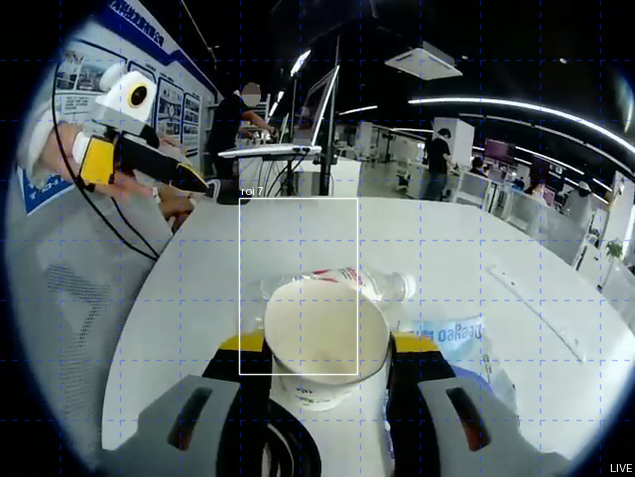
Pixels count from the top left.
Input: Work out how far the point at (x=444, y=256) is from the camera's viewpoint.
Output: I'd say 354 millimetres.
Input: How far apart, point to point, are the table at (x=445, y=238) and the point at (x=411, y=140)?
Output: About 4938 millimetres, straight-line.
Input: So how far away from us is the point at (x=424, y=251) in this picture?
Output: I'd say 362 millimetres.
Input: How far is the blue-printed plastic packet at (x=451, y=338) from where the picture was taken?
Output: Close to 165 millimetres.
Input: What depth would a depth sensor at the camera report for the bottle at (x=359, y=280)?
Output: 182 millimetres from the camera.
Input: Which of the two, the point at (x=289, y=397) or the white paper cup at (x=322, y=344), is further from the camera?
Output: The point at (x=289, y=397) sits farther back.
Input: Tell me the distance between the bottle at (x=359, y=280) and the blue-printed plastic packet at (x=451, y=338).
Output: Estimated: 114 millimetres.
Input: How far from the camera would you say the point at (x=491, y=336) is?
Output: 178 millimetres, roughly.
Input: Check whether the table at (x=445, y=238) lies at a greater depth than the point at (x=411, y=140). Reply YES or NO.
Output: NO
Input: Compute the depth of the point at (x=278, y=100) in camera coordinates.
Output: About 3731 millimetres.
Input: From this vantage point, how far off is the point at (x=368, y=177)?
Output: About 4478 millimetres.
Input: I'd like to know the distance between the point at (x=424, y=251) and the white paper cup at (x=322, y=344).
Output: I get 330 millimetres.
